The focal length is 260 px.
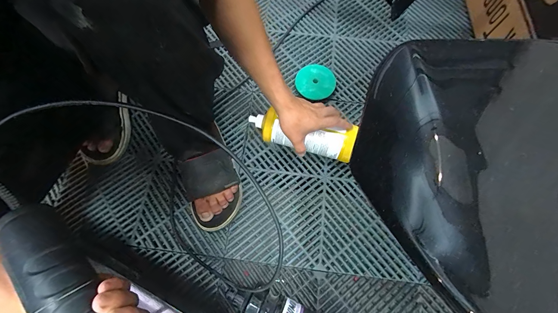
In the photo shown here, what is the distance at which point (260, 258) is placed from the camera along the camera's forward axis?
53.9 cm

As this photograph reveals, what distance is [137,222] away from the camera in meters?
0.565

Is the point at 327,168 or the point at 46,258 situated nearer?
the point at 46,258

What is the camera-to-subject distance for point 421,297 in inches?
20.03

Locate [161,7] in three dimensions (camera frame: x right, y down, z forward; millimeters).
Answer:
(-85, -107, 185)

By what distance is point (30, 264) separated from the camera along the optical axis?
0.245 metres

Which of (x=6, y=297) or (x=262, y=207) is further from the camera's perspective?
(x=262, y=207)

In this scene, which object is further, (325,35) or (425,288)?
(325,35)

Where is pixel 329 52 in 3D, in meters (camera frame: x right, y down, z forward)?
(0.141, -0.293, 0.721)

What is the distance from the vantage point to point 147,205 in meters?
0.579

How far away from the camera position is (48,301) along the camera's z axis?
234 millimetres

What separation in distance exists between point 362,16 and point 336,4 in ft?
0.288

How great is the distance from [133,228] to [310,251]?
15.18 inches

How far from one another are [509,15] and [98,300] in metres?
0.984

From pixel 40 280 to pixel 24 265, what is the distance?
0.022m

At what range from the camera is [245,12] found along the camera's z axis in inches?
14.97

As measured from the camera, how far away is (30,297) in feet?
0.766

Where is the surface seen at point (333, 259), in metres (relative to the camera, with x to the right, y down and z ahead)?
(0.112, 0.214, 0.532)

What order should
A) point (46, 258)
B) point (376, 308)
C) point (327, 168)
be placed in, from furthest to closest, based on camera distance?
point (327, 168) → point (376, 308) → point (46, 258)

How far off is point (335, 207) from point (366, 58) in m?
0.416

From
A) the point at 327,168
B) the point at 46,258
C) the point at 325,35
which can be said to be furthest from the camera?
the point at 325,35

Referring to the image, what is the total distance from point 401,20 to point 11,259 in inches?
37.12

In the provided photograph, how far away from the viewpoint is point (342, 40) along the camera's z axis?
0.726 m
